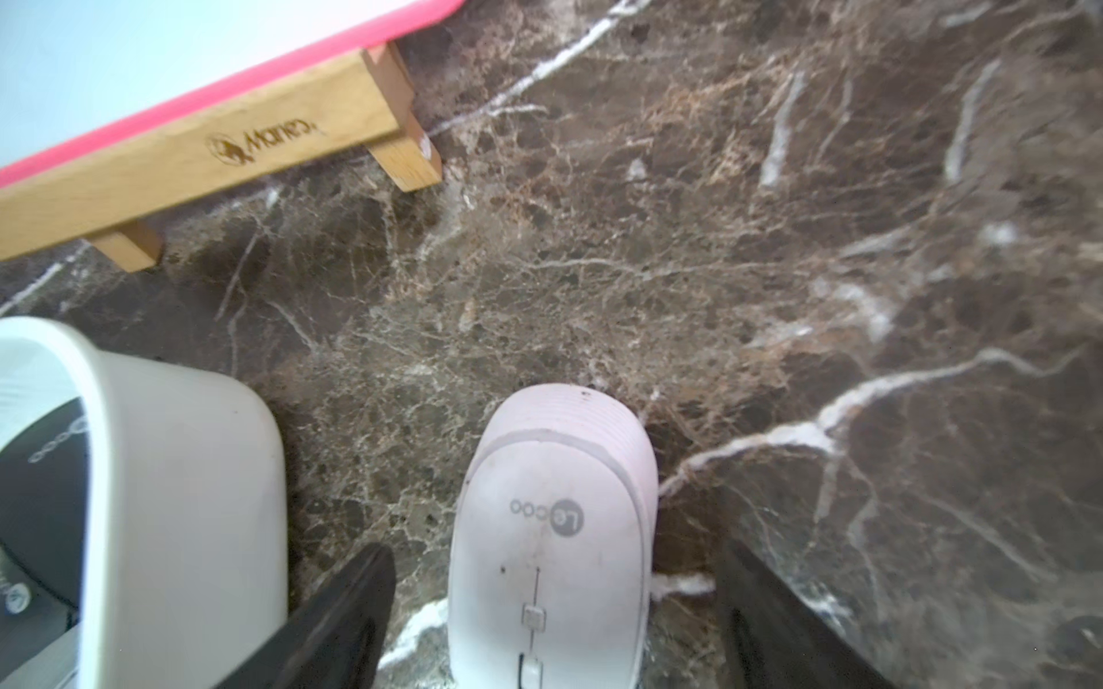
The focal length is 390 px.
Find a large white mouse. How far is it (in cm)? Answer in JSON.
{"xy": [553, 537], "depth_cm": 10.3}
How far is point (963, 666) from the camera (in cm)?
10.5
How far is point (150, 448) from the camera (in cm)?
10.4
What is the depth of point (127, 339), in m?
0.194
